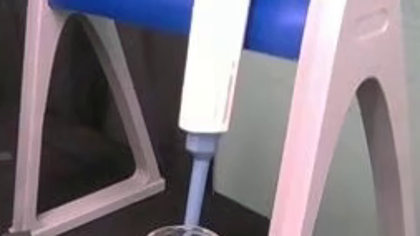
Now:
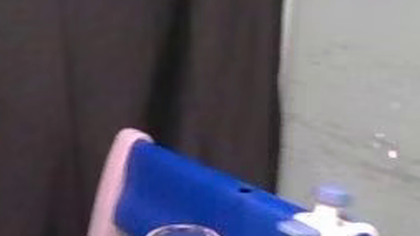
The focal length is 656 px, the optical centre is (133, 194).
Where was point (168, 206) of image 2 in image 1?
out of view
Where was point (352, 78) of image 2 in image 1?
out of view
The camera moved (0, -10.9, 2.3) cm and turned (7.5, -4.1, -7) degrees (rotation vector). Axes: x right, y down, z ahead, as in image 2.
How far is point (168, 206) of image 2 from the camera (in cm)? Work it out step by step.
Same point in image 1: out of view, so can't triangulate
Depth by eye ≈ 45.8 cm
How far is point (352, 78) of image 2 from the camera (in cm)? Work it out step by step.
Same point in image 1: out of view, so can't triangulate
Depth by eye ≈ 81.5 cm
